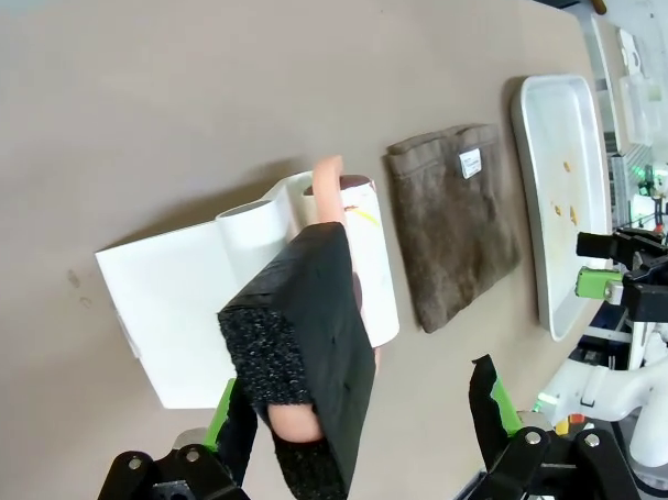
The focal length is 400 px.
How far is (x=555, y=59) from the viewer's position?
1.678ft

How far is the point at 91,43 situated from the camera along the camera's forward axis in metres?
0.175

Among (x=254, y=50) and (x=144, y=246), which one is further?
(x=254, y=50)

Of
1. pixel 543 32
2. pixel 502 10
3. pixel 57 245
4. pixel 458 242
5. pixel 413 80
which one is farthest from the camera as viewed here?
pixel 543 32

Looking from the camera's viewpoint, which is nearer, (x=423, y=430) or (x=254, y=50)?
(x=254, y=50)

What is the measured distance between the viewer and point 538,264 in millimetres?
460

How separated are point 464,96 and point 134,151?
312 millimetres

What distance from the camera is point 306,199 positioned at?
228 mm

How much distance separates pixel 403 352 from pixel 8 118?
1.114ft

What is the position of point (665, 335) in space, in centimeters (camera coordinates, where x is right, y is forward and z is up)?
(192.3, 170.9, -49.4)

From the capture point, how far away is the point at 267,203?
154 mm

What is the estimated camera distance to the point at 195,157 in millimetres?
222

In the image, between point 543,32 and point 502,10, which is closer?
point 502,10

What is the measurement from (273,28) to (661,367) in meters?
0.916

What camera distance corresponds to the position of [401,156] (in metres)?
0.303

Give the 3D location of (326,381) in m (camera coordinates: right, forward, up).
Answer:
(-0.002, 0.116, -0.040)

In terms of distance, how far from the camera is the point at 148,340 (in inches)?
7.89

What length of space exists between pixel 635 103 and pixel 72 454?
2.064 meters

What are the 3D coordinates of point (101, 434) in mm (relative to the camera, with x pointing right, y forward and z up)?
(-140, 196, -112)

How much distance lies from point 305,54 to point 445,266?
0.213 meters

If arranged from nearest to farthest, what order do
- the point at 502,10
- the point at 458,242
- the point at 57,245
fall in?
the point at 57,245 → the point at 458,242 → the point at 502,10

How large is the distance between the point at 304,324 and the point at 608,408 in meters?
0.836

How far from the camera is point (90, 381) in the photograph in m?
0.192
